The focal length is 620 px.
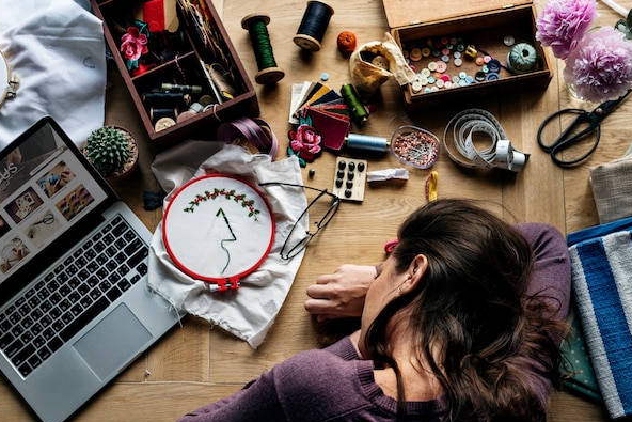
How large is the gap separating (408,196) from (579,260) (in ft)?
1.29

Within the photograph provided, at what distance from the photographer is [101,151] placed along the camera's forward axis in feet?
4.40

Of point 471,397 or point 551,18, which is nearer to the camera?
point 471,397

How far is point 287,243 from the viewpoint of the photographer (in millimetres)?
1392

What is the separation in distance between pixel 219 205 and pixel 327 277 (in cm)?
30

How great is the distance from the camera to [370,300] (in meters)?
1.11

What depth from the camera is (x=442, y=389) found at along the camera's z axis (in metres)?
1.00

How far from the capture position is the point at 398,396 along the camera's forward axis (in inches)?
38.8

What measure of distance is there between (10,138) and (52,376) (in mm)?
534

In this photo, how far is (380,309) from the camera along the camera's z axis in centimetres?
108

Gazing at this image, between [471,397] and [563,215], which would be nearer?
[471,397]

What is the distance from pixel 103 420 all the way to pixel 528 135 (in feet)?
3.79

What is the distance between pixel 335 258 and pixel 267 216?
0.60 ft

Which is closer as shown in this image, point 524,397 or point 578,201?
point 524,397

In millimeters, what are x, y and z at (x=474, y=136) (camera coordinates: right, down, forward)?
(373, -176, 1447)

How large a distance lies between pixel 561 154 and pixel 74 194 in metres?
1.09

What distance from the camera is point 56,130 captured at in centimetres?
120

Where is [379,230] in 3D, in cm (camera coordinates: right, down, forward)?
(15, 4, 141)

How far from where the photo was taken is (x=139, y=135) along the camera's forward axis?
4.82 feet

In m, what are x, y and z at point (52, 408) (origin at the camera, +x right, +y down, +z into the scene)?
(-0.57, 0.42, 1.33)

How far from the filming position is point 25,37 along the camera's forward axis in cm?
141
